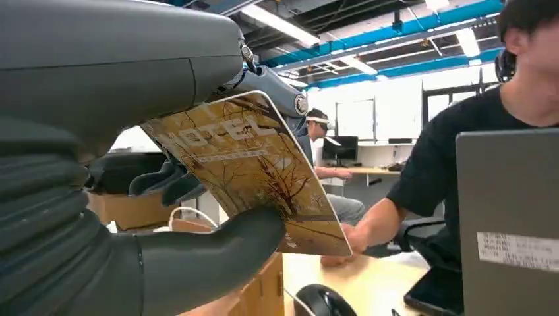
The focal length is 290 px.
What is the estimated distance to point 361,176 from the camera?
8.045 feet

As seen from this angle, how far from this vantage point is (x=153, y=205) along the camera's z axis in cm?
84.4

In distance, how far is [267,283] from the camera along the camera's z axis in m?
0.273

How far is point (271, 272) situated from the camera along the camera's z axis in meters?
0.278

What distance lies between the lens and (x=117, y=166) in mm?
773
